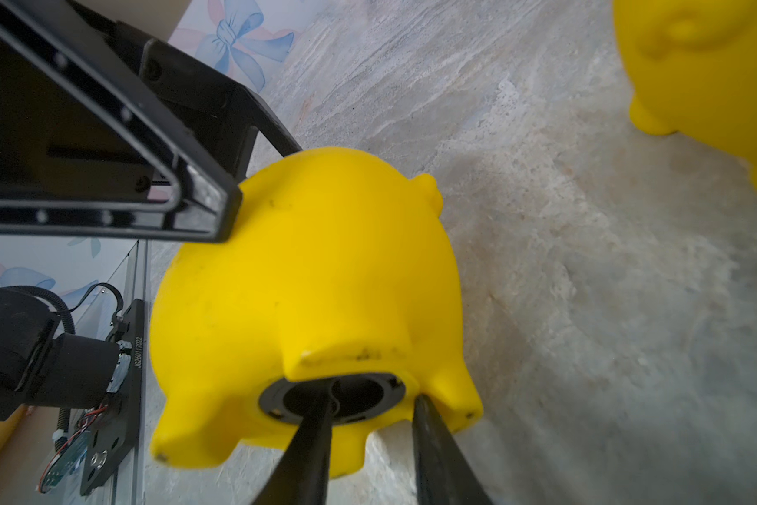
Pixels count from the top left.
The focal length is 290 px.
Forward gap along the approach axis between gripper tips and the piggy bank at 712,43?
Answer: Approximately 0.5 inches
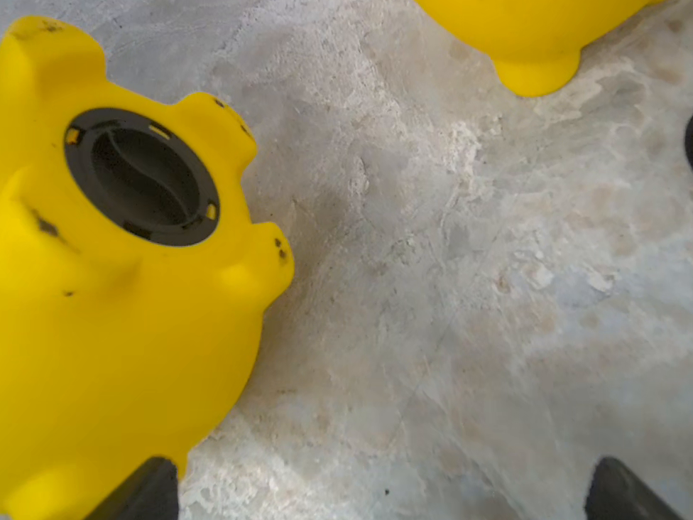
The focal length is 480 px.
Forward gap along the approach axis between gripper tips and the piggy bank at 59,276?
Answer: Approximately 0.7 inches
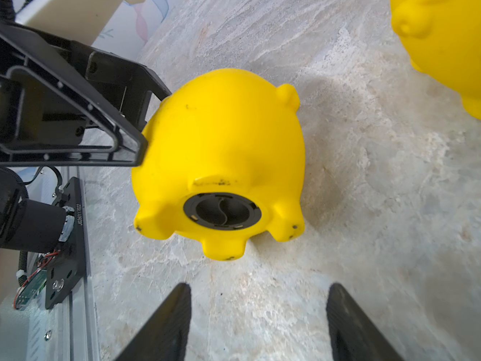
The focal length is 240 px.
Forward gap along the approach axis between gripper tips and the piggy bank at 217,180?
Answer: Approximately 1.3 inches
